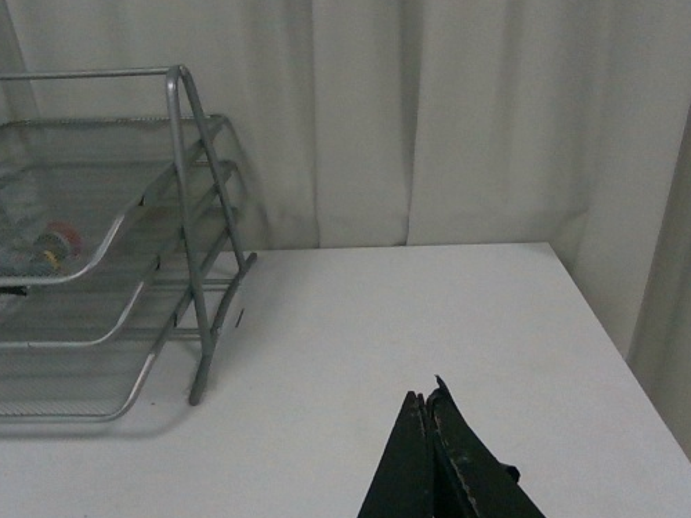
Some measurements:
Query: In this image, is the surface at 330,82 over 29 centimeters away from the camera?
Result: Yes.
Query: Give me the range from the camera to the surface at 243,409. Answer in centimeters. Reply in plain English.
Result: The range from the camera to the surface at 243,409 is 46.7 centimeters.
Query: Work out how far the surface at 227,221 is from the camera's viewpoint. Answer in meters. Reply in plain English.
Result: The z-distance from the camera to the surface at 227,221 is 0.615 meters.
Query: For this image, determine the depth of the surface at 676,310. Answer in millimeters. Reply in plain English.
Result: Measured from the camera, the surface at 676,310 is 701 millimeters away.
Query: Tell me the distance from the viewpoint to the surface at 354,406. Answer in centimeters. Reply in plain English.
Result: From the viewpoint of this photo, the surface at 354,406 is 46.9 centimeters away.
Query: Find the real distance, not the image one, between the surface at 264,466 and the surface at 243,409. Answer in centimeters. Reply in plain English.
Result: The surface at 243,409 lies at a distance from the surface at 264,466 of about 6.5 centimeters.
